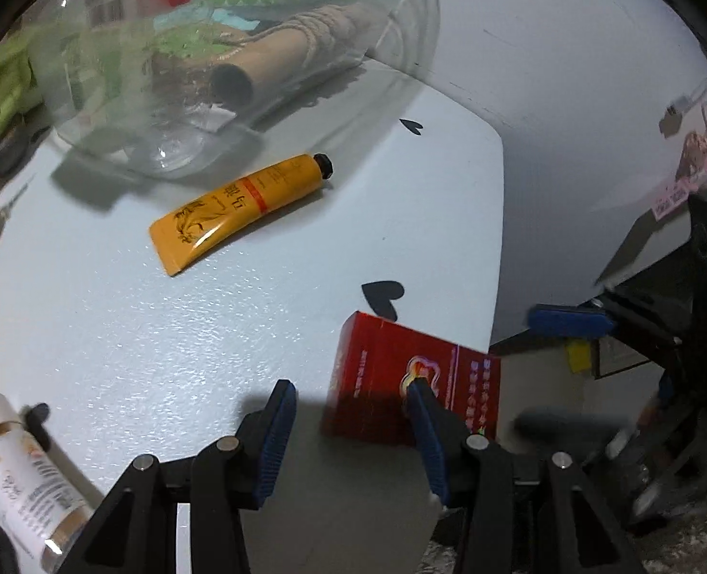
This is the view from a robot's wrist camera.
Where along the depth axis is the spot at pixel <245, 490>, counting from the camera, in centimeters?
5.8 cm
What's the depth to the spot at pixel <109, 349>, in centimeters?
10.1 cm
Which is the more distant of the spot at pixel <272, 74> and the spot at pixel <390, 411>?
the spot at pixel <272, 74>
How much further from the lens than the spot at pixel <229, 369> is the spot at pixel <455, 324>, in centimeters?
4.9 cm
